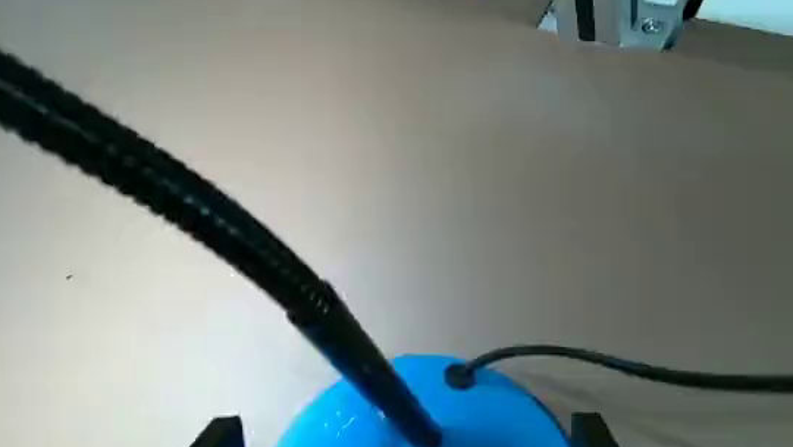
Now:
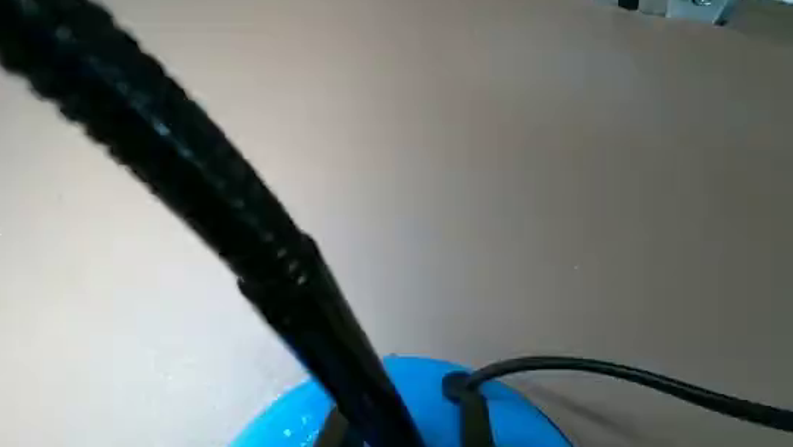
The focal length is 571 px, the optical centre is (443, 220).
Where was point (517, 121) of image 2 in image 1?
[498, 147]
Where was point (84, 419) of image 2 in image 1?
[162, 424]
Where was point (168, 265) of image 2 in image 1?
[216, 293]
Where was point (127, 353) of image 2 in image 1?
[190, 369]
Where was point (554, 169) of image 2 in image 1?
[530, 187]
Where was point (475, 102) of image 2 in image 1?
[461, 133]
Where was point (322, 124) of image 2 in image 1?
[334, 162]
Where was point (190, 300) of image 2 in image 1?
[237, 321]
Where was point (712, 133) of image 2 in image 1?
[662, 145]
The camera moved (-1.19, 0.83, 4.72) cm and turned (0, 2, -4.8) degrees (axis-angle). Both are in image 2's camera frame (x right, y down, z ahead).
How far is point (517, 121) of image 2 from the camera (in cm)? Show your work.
Same point in image 1: (498, 147)
Lens distortion: small
Corrected for the turn = (498, 147) rotated by (0, -2, 4.8) degrees = (484, 151)
Shift in x = 484 − 517 = -33 px
Pixels from centre = 484 − 443 = 41 px
Depth = (focal length × move right − pixels from centre × move ahead) ÷ shift = (571 × (-1.19) − 41 × 4.72) ÷ (-33) = (-679.49 − 193.52) ÷ (-33) = -873.01 ÷ (-33) = 26.5 cm
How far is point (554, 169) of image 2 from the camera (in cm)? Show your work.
Same point in image 1: (530, 187)
Lens distortion: small
Corrected for the turn = (530, 187) rotated by (0, -2, 4.8) degrees = (512, 194)
Shift in x = 512 − 554 = -42 px
Pixels from centre = 512 − 443 = 69 px
Depth = (focal length × move right − pixels from centre × move ahead) ÷ shift = (571 × (-1.19) − 69 × 4.72) ÷ (-42) = (-679.49 − 325.68) ÷ (-42) = -1005.17 ÷ (-42) = 23.9 cm
